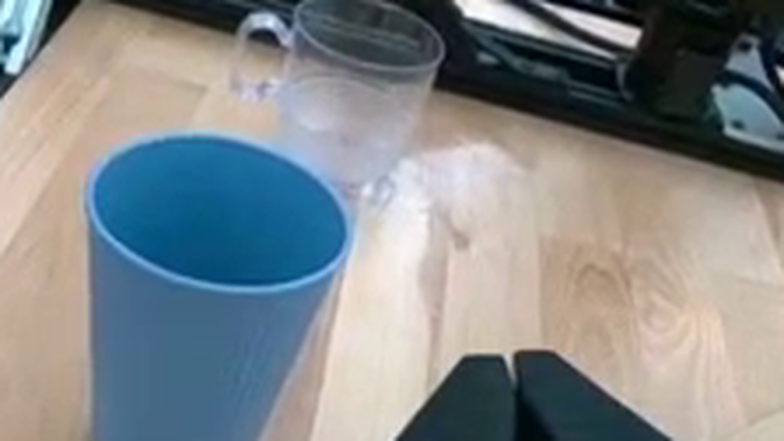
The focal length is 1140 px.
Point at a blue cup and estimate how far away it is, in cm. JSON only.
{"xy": [222, 222], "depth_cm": 38.6}
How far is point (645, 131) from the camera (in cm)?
69.0
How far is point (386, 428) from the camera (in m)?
0.436
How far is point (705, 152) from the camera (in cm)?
69.3
